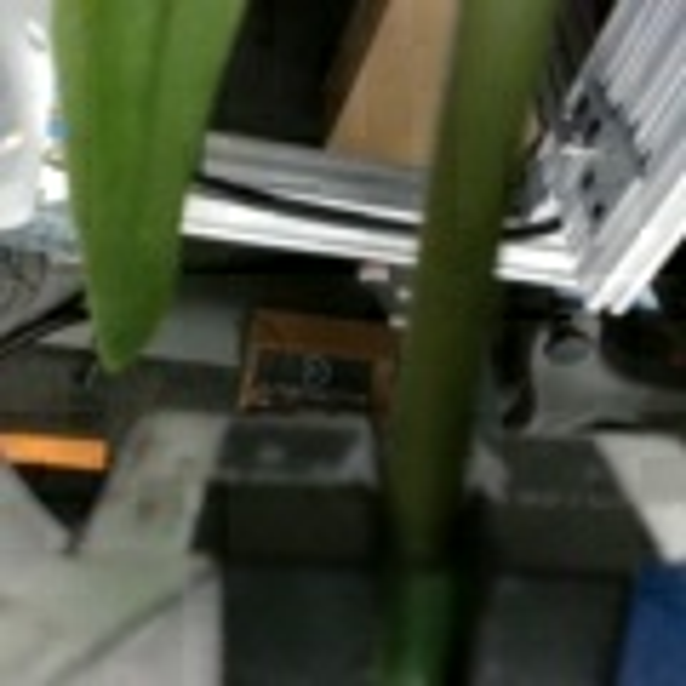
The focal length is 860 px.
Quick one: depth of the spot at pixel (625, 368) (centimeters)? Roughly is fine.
154 centimeters
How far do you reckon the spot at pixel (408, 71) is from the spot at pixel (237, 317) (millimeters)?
654 millimeters
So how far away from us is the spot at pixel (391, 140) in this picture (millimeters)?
1197 millimeters
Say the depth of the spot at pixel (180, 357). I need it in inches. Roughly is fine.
66 inches
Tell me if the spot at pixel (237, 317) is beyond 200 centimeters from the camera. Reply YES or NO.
NO
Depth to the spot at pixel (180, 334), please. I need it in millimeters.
1654 millimeters
